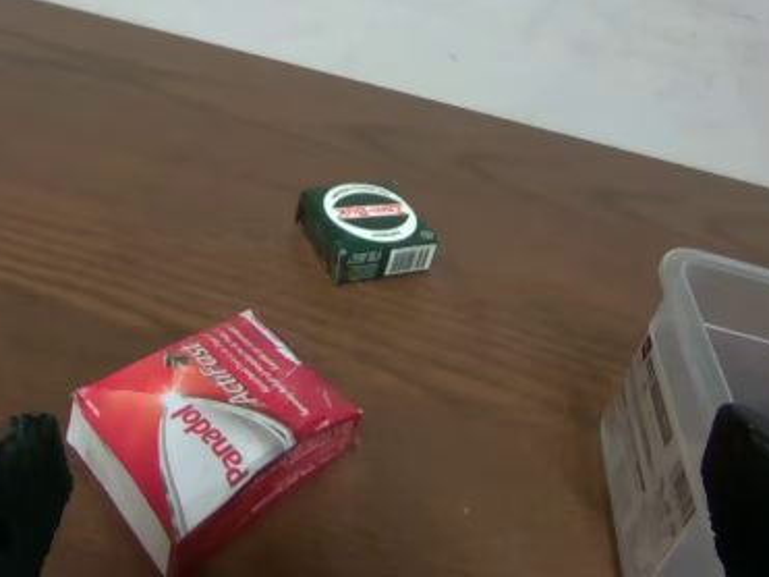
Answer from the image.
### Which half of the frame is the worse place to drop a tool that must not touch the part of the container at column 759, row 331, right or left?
right

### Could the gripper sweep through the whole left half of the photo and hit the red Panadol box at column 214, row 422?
yes

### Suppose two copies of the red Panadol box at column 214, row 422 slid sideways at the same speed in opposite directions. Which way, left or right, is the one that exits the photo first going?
left

